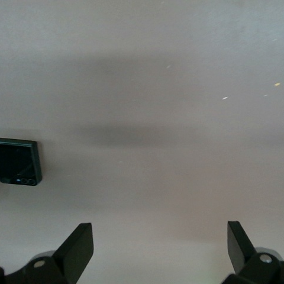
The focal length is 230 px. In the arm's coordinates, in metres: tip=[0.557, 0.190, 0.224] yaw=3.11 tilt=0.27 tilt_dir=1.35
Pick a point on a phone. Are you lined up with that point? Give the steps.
Phone: at (16, 161)
Where the gripper would land: (174, 126)
Gap right in the picture ≈ -0.274 m
Gap up in the picture ≈ -0.057 m
Picture right, in the arm's axes = (cos(yaw), sin(yaw)) = (cos(3.11), sin(3.11)) = (-1.000, 0.032)
Picture up, in the arm's axes = (-sin(yaw), cos(yaw)) = (-0.032, -1.000)
Move = gap right × picture right + gap up × picture up = -0.274 × (-1.000, 0.032) + (-0.057) × (-0.032, -1.000) = (0.276, 0.048) m
New position = tip + move = (0.557, 0.190) + (0.276, 0.048) = (0.833, 0.238) m
Length of the move = √(0.276² + 0.048²) = 0.280 m
Lined up (within 0.02 m)? 0.280 ≥ 0.02, so no
